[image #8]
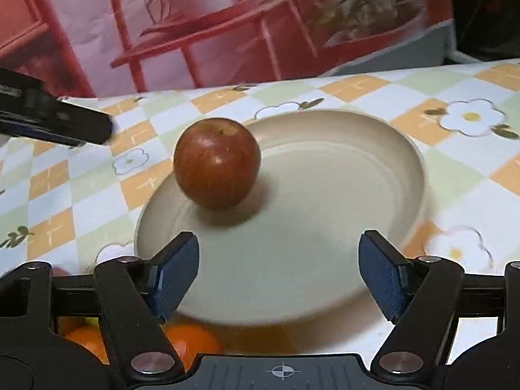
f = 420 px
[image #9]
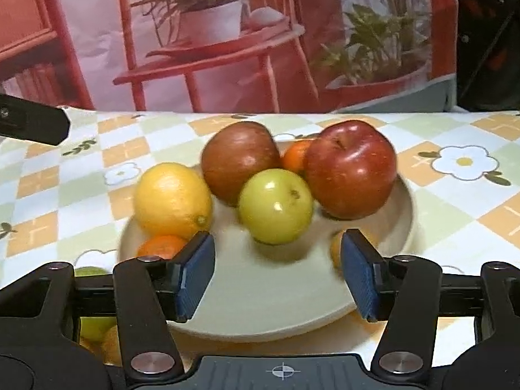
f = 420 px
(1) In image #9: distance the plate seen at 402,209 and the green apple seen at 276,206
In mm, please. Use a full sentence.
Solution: The segment joining the plate seen at 402,209 and the green apple seen at 276,206 has a length of 81 mm.
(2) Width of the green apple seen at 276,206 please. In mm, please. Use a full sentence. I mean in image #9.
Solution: The green apple seen at 276,206 measures 47 mm across.
